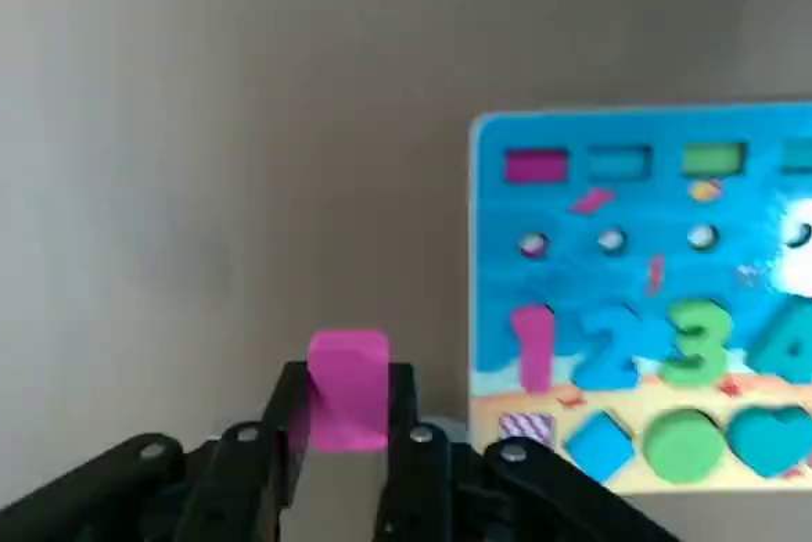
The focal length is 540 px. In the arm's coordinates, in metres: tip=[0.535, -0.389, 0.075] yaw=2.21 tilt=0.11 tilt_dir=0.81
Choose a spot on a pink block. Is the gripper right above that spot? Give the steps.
Pink block: pixel (347, 362)
Spot straight below the gripper: (350, 391)
Gap right in the image: about 0.000 m
Gap up in the image: about 0.013 m
Image right, in the arm's axes = (cos(yaw), sin(yaw)) = (cos(2.21), sin(2.21)) = (-0.597, 0.803)
Image up, in the arm's axes = (-sin(yaw), cos(yaw)) = (-0.803, -0.597)
Move = gap right * image right + gap up * image up = 0.000 * (-0.597, 0.803) + 0.013 * (-0.803, -0.597) = (-0.010, -0.008) m
Target = tip + move = (0.535, -0.389) + (-0.010, -0.008) = (0.525, -0.397) m
Length of the move = sqrt((-0.010)^2 + (-0.008)^2) = 0.013 m
Lined up (within 0.02 m)? 0.013 < 0.02, so yes
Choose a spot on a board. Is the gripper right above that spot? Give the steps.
Board: pixel (646, 240)
Spot straight below the gripper: (350, 391)
Gap right in the image: about 0.120 m
Gap up in the image: about 0.023 m
Image right, in the arm's axes = (cos(yaw), sin(yaw)) = (cos(2.21), sin(2.21)) = (-0.597, 0.803)
Image up, in the arm's axes = (-sin(yaw), cos(yaw)) = (-0.803, -0.597)
Move = gap right * image right + gap up * image up = 0.120 * (-0.597, 0.803) + 0.023 * (-0.803, -0.597) = (-0.090, 0.083) m
Target = tip + move = (0.535, -0.389) + (-0.090, 0.083) = (0.445, -0.306) m
Length of the move = sqrt((-0.090)^2 + 0.083^2) = 0.122 m
Lined up (within 0.02 m)? 0.122 >= 0.02, so no
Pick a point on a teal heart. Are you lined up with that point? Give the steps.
Teal heart: pixel (769, 438)
Spot straight below the gripper: (350, 391)
Gap right in the image: about 0.184 m
Gap up in the image: about -0.069 m
Image right, in the arm's axes = (cos(yaw), sin(yaw)) = (cos(2.21), sin(2.21)) = (-0.597, 0.803)
Image up, in the arm's axes = (-sin(yaw), cos(yaw)) = (-0.803, -0.597)
Move = gap right * image right + gap up * image up = 0.184 * (-0.597, 0.803) + (-0.069) * (-0.803, -0.597) = (-0.054, 0.189) m
Target = tip + move = (0.535, -0.389) + (-0.054, 0.189) = (0.481, -0.200) m
Length of the move = sqrt((-0.054)^2 + 0.189^2) = 0.197 m
Lined up (within 0.02 m)? 0.197 >= 0.02, so no
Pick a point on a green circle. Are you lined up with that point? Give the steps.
Green circle: pixel (683, 448)
Spot straight below the gripper: (350, 391)
Gap right in the image: about 0.146 m
Gap up in the image: about -0.075 m
Image right, in the arm's axes = (cos(yaw), sin(yaw)) = (cos(2.21), sin(2.21)) = (-0.597, 0.803)
Image up, in the arm's axes = (-sin(yaw), cos(yaw)) = (-0.803, -0.597)
Move = gap right * image right + gap up * image up = 0.146 * (-0.597, 0.803) + (-0.075) * (-0.803, -0.597) = (-0.027, 0.162) m
Target = tip + move = (0.535, -0.389) + (-0.027, 0.162) = (0.508, -0.227) m
Length of the move = sqrt((-0.027)^2 + 0.162^2) = 0.164 m
Lined up (within 0.02 m)? 0.164 >= 0.02, so no
